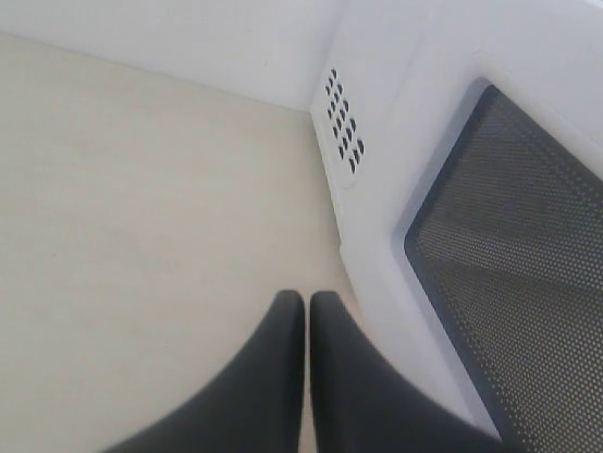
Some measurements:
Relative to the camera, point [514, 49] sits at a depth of 27 cm.
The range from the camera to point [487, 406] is 27 cm.
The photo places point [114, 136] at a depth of 48 cm.
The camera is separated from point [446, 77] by 33 cm.
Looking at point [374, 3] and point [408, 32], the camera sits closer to point [408, 32].
